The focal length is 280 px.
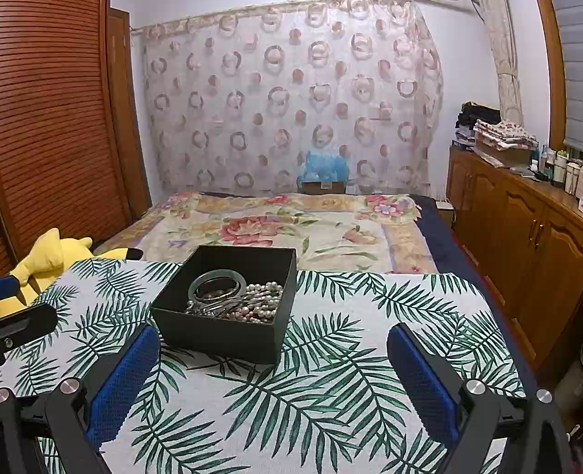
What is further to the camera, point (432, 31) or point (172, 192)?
point (172, 192)

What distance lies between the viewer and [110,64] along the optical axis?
1.013 metres

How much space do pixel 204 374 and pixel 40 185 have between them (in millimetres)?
1049

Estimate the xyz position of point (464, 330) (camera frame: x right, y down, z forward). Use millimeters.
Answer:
(199, 103, 267)

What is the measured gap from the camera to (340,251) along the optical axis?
1.002 meters

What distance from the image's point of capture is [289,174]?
7.014 ft

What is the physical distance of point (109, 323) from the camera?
0.979ft

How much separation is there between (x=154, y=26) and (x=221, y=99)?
3.116 feet

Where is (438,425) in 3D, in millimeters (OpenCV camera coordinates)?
(45, 55, 62)

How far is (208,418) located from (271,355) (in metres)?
0.083

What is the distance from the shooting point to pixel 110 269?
416mm

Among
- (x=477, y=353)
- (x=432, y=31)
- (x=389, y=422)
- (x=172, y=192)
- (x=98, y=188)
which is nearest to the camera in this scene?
(x=389, y=422)

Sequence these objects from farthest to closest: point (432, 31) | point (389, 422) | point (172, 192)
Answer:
point (172, 192)
point (432, 31)
point (389, 422)

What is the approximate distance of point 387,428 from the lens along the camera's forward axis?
18.4 centimetres

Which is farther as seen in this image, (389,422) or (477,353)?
(477,353)

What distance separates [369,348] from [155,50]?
250.0cm

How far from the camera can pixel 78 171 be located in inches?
37.49

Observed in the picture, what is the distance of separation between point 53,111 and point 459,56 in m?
2.488

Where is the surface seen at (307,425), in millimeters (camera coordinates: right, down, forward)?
(16, 153, 194)

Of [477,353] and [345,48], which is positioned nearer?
[477,353]

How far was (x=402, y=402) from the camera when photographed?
204 millimetres

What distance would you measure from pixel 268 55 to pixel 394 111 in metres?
0.988

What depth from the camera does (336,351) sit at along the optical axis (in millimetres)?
266
